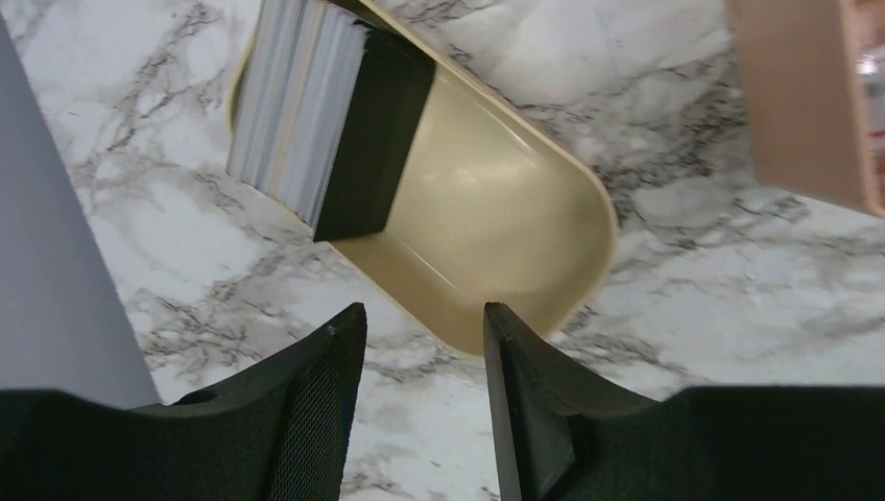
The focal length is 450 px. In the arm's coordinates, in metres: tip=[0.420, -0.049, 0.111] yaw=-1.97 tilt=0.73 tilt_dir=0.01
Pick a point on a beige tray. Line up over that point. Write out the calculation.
Beige tray: pixel (502, 231)
Spot straight below the gripper: (489, 256)
Offset right in the picture ~ 0.006 m
Offset up in the picture ~ 0.013 m
Picture right, in the arm's axes = (cos(yaw), sin(yaw)) = (cos(-1.97), sin(-1.97)) = (-0.389, -0.921)
Picture up, in the arm's axes = (-sin(yaw), cos(yaw)) = (0.921, -0.389)
Move = offset right * picture right + offset up * picture up = 0.006 * (-0.389, -0.921) + 0.013 * (0.921, -0.389) = (0.010, -0.011) m
Target = tip + move = (0.420, -0.049) + (0.010, -0.011) = (0.430, -0.060) m
Distance to move = sqrt(0.010**2 + (-0.011)**2) = 0.015 m
Already lined up (within 0.02 m)? 0.015 < 0.02, so yes
